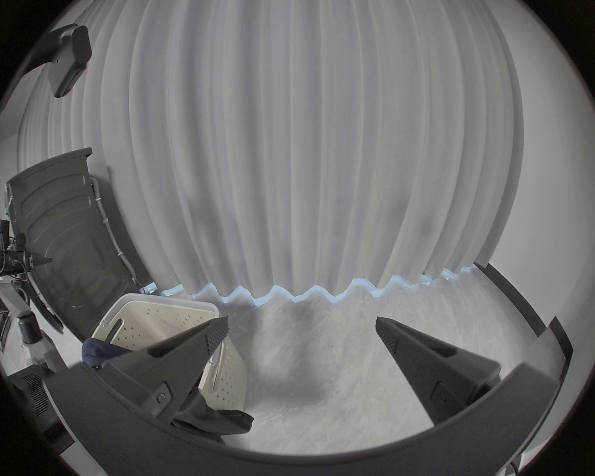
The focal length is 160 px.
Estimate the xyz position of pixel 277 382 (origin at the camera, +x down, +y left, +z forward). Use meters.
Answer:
(0.504, 0.073, 0.440)

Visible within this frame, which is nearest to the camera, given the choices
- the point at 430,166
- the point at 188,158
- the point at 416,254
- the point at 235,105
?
the point at 235,105

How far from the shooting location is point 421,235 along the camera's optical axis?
673mm

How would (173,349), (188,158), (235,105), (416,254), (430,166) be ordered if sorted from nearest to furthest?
1. (173,349)
2. (235,105)
3. (188,158)
4. (430,166)
5. (416,254)

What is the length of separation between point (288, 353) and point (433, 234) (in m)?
0.829

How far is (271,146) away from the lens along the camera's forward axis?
503mm

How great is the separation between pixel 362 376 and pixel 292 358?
0.880ft

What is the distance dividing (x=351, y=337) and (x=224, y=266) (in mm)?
635

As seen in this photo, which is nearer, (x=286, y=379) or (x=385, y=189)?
(x=286, y=379)

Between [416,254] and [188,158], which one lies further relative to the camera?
[416,254]

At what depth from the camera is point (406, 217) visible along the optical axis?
572 millimetres

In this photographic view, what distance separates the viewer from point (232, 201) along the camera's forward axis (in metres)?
0.559

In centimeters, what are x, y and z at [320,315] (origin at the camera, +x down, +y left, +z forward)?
(35.6, -10.3, 69.7)

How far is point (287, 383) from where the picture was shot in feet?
1.437

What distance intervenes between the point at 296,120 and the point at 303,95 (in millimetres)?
83

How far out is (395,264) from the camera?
0.714 m

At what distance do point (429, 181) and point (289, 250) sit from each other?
0.663 m

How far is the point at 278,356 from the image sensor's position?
0.531 metres

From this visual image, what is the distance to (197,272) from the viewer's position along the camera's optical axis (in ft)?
2.522

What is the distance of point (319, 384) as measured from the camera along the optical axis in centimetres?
43.2

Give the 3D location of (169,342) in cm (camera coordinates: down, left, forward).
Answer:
(5.0, 6.2, 5.6)

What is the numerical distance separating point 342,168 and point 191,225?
670 millimetres

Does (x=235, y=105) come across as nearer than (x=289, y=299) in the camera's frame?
Yes
